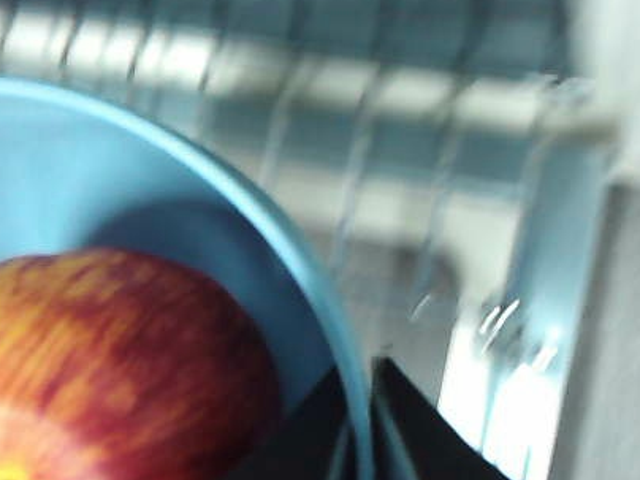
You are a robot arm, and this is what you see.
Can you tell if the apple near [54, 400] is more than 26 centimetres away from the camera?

No

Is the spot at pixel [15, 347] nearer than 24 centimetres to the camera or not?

Yes

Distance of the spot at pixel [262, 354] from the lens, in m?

Around 0.14 metres.

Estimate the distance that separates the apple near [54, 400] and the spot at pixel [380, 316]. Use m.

Close to 0.15 metres.

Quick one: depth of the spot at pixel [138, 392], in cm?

Somewhere near 12 centimetres.

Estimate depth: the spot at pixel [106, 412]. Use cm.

Somewhere near 12 centimetres.

